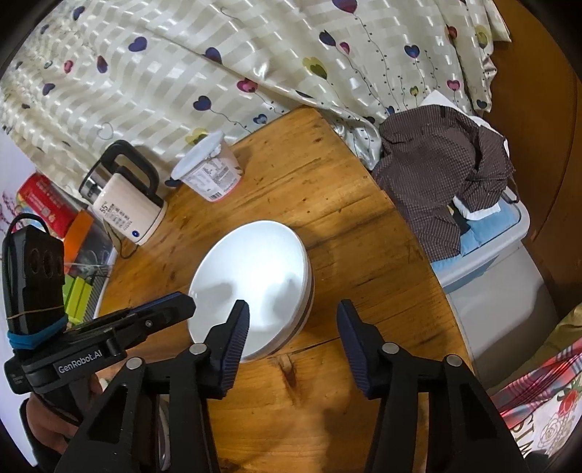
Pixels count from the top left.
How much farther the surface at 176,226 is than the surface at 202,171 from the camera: 10.7 cm.
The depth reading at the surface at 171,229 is 43.5 cm.
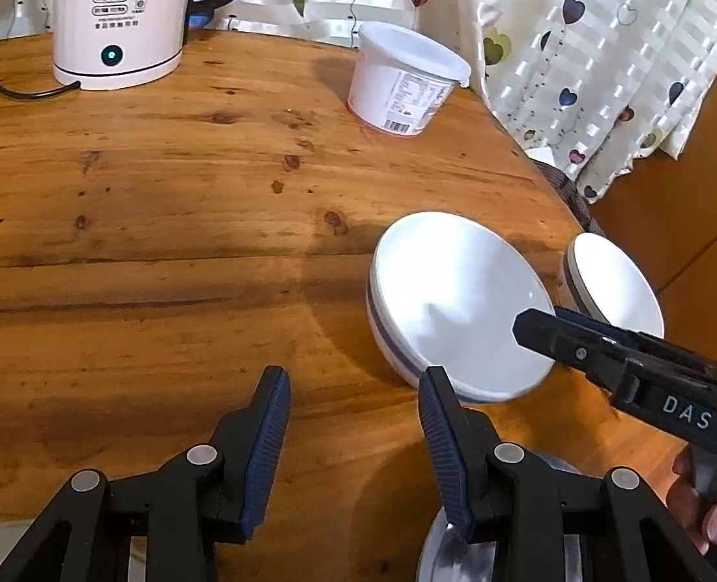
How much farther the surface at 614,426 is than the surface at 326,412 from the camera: 6.3 cm.
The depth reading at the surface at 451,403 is 10.0 cm.
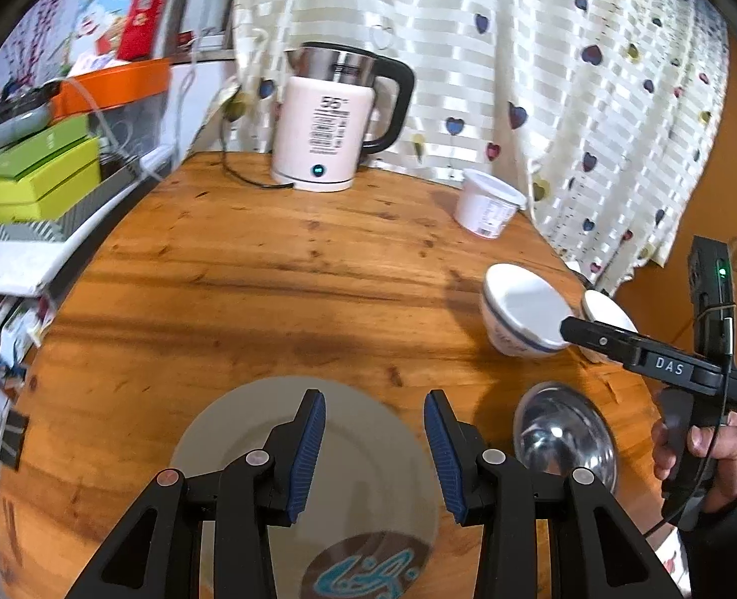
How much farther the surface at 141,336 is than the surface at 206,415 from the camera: 5.6 cm.
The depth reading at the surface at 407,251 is 39.1 cm.
